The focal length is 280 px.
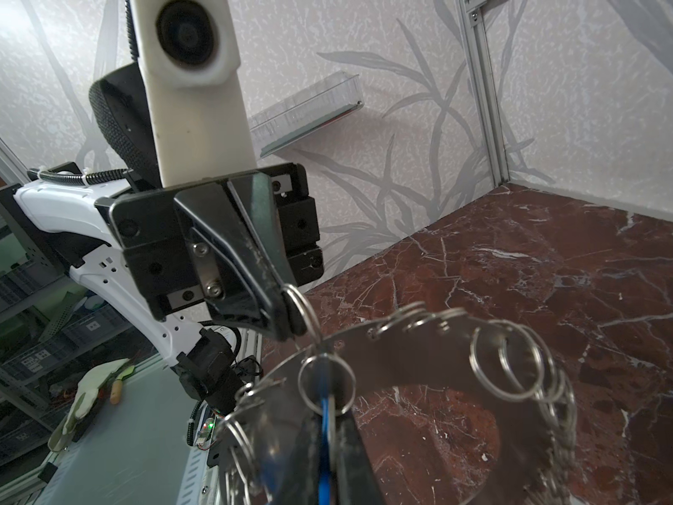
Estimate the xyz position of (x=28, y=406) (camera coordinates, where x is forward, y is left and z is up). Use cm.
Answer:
(194.3, 223.6, -104.3)

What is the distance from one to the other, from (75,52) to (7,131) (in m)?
0.214

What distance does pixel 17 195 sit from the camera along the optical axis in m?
0.309

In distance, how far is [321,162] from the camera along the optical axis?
71.0 cm

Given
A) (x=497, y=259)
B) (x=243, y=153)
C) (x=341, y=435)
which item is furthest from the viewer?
(x=497, y=259)

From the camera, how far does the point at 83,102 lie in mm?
569

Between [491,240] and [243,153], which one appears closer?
[243,153]

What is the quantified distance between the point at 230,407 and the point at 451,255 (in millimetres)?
503

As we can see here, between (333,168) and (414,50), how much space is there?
30.6 cm

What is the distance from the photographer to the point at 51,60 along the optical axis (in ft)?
1.759

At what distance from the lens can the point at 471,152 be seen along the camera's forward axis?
0.777 meters

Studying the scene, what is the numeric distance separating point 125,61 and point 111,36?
4.1cm

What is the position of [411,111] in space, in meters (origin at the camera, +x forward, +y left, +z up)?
(0.710, -0.182, 0.324)

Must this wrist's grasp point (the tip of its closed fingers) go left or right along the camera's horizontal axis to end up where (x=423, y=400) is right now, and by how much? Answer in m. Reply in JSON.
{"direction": "right", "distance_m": 0.120}

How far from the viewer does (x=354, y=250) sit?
2.676 feet

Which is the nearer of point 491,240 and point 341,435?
point 341,435

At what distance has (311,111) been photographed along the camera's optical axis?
1.859 feet

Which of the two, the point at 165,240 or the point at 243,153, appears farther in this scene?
the point at 243,153

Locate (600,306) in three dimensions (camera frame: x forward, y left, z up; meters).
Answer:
(0.386, -0.343, -0.067)

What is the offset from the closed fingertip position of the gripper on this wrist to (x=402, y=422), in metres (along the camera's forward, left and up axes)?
(0.279, -0.090, -0.156)

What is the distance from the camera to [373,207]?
0.781 metres

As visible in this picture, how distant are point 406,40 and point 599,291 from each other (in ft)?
1.940

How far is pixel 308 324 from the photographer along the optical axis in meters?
0.087

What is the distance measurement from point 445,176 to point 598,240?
14.93 inches

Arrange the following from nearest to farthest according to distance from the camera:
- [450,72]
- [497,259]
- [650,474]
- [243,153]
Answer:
[243,153]
[650,474]
[497,259]
[450,72]

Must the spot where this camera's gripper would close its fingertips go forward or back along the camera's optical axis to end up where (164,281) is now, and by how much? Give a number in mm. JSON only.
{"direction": "forward", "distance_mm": 48}

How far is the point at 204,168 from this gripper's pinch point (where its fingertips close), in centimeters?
12.7
